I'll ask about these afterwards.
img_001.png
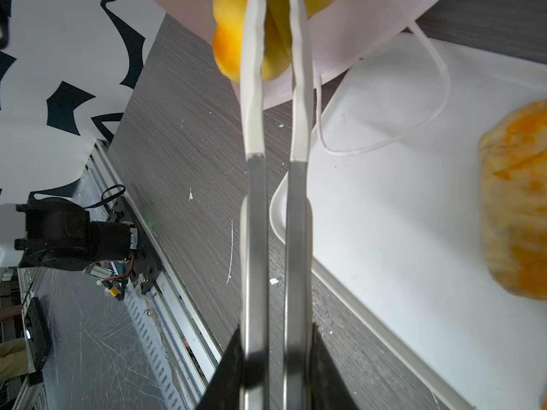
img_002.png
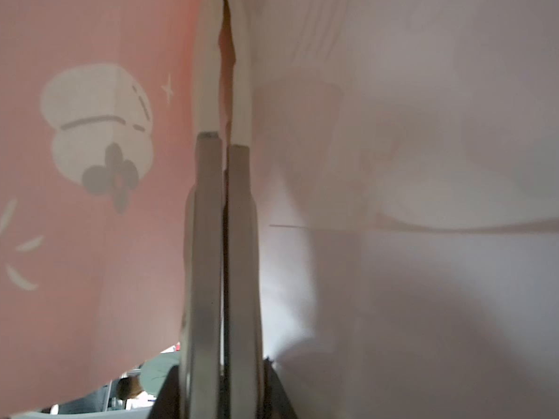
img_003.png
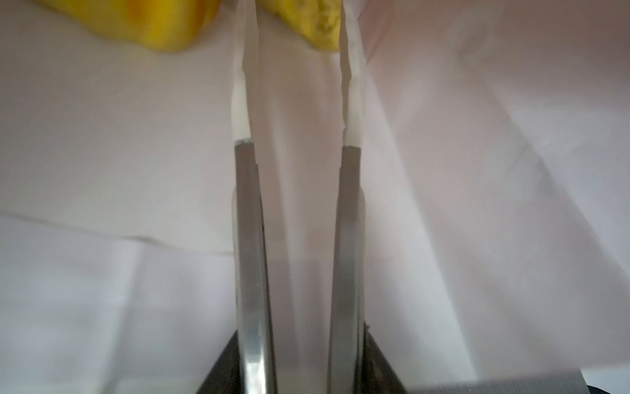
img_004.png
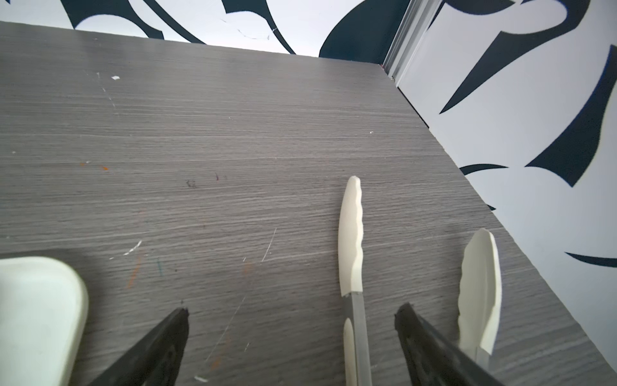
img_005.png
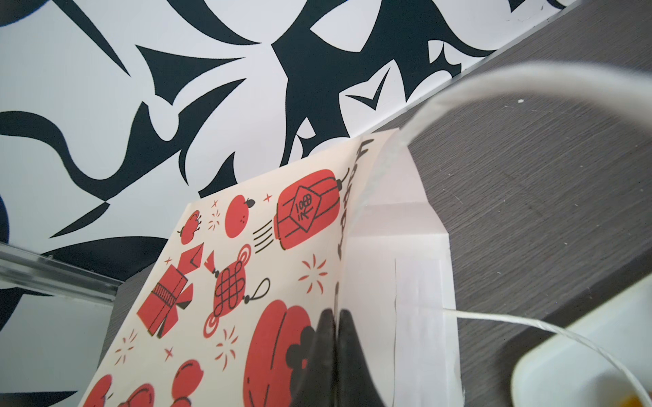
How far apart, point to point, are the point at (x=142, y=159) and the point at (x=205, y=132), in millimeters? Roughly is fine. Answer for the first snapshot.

176 mm.

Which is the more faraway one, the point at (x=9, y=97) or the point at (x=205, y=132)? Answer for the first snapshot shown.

The point at (x=9, y=97).

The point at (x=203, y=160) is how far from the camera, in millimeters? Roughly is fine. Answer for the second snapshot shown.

91 mm.

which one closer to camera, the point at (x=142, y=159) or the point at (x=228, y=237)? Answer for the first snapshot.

The point at (x=228, y=237).

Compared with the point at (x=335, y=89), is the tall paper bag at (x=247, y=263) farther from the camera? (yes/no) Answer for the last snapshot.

No.

